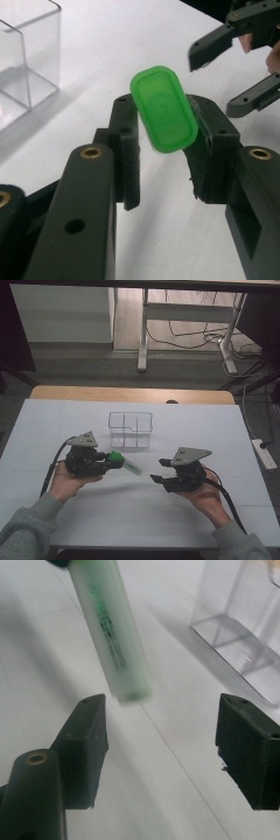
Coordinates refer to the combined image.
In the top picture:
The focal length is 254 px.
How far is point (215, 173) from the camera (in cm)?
9.0
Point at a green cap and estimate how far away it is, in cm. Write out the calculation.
Position in the image: (164, 108)
Edge pixels: (148, 69), (180, 148)
Apparent span = sqrt((180 - 148)^2 + (148 - 69)^2) = 85 px
True span ≈ 3.1 cm
Depth = focal length * true span / apparent span = 254 * 3.1 / 85 = 9.3 cm
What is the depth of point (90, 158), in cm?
7.7
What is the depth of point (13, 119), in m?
0.22
